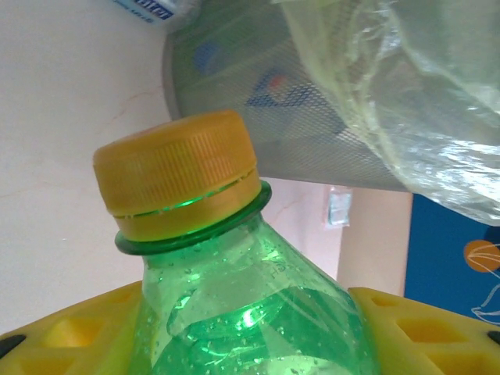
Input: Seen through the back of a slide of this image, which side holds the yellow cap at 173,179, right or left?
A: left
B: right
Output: B
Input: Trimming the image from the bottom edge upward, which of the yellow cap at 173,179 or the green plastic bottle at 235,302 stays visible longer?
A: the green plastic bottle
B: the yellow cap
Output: B
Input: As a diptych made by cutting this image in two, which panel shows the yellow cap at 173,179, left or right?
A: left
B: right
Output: A
